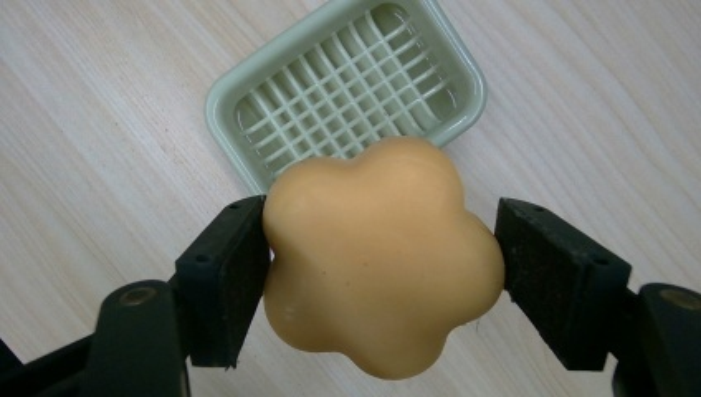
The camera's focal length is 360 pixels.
Is it false that the dish grid is closer to the camera than the orange flower-shaped soap?
Answer:
Yes
A gripper starting at the camera moves straight at a fixed speed. Which of the orange flower-shaped soap or the dish grid takes more time to reach?
Answer:
The dish grid
